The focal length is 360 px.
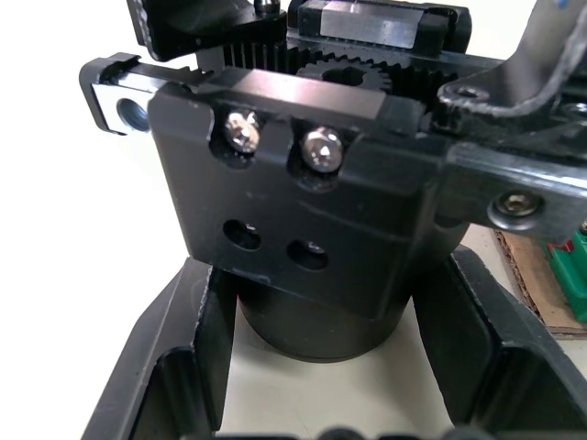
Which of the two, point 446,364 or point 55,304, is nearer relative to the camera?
point 446,364

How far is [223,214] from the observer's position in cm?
5.5

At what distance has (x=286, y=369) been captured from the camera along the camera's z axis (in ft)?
0.281

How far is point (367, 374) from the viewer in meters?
0.085

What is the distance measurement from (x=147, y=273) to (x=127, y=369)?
0.164 feet

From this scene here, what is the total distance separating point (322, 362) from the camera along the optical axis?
0.283 feet

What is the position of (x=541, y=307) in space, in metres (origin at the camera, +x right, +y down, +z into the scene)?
(0.067, 0.025, 0.095)

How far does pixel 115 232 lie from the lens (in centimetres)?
11.2

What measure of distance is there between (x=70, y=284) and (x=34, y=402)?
31 mm

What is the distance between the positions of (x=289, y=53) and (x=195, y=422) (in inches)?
2.69

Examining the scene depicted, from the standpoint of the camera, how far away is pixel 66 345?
3.45 inches

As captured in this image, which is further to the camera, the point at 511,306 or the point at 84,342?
the point at 84,342

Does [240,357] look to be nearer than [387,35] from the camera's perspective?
No

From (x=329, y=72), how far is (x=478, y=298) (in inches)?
1.83

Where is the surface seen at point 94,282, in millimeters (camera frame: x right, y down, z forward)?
(-54, 19, 100)

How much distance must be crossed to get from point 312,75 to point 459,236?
0.037 metres

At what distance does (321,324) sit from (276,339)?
0.65 inches

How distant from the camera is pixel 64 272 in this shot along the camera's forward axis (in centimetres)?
10.2

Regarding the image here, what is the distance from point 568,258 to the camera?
0.099 metres

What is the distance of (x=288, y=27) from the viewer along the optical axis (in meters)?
0.079

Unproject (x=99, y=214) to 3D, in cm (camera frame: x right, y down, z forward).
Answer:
(-6.2, 0.0, 11.8)
